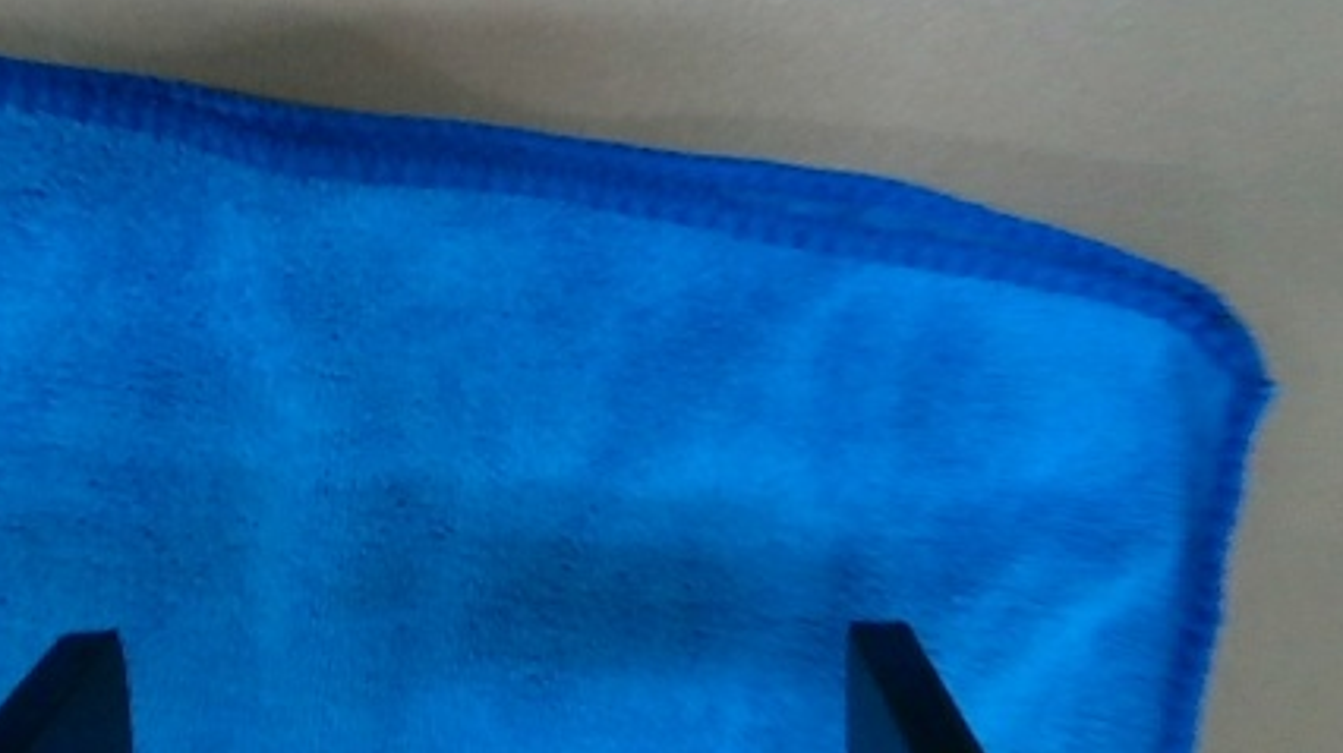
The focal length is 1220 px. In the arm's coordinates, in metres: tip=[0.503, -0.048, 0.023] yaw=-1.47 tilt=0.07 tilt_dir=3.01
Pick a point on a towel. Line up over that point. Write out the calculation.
Towel: pixel (480, 467)
Going straight down, the gripper lands at: (500, 563)
Offset right in the picture ~ -0.002 m
Offset up in the picture ~ 0.015 m
Picture right, in the arm's axes = (cos(yaw), sin(yaw)) = (cos(-1.47), sin(-1.47)) = (0.101, -0.995)
Picture up, in the arm's axes = (-sin(yaw), cos(yaw)) = (0.995, 0.101)
Move = offset right * picture right + offset up * picture up = -0.002 * (0.101, -0.995) + 0.015 * (0.995, 0.101) = (0.015, 0.004) m
New position = tip + move = (0.503, -0.048) + (0.015, 0.004) = (0.518, -0.044) m
Length of the move = sqrt(0.015**2 + 0.004**2) = 0.016 m
Lined up before the move (within 0.02 m)? 0.016 < 0.02, so yes
